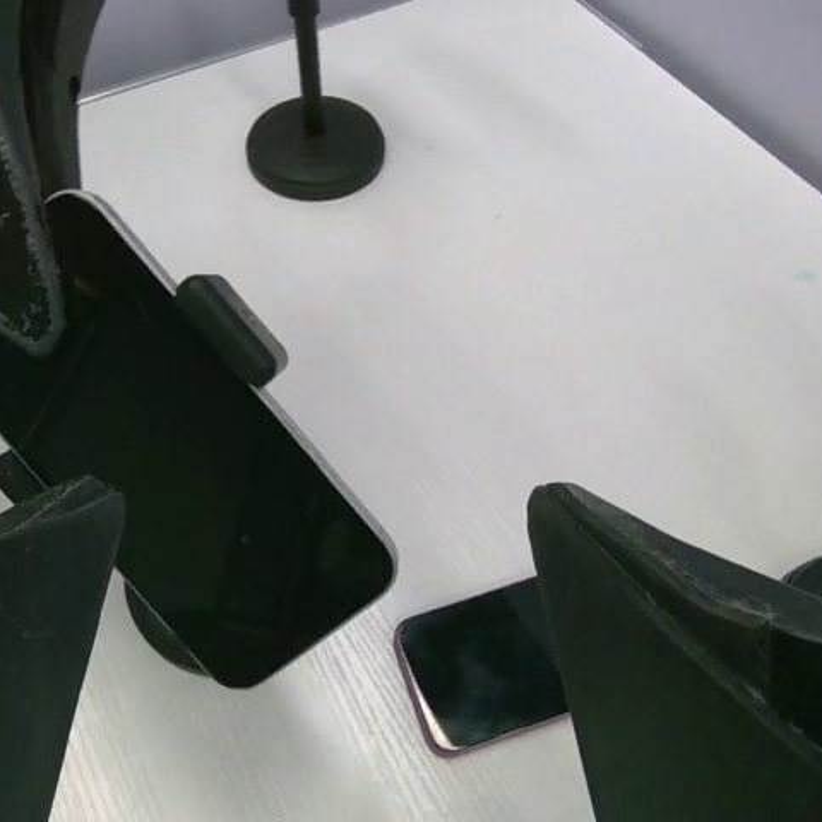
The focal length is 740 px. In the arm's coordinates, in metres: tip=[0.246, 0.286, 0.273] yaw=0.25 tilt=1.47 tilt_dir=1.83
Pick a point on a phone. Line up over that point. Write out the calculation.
Phone: pixel (475, 646)
Where the gripper would land: (326, 603)
Offset right in the picture ≈ 0.075 m
Offset up in the picture ≈ 0.045 m (measured in the arm's xy plane; from this camera angle, the point appears below the landing spot)
Picture right, in the arm's axes = (cos(yaw), sin(yaw)) = (cos(0.25), sin(0.25)) = (0.969, 0.247)
Picture up, in the arm's axes = (-sin(yaw), cos(yaw)) = (-0.247, 0.969)
Move = offset right × picture right + offset up × picture up = 0.075 × (0.969, 0.247) + 0.045 × (-0.247, 0.969) = (0.062, 0.062) m
Target = tip + move = (0.246, 0.286) + (0.062, 0.062) = (0.308, 0.348) m
Length of the move = √(0.062² + 0.062²) = 0.088 m
Lined up to begin with (within 0.02 m)? 0.088 ≥ 0.02, so no
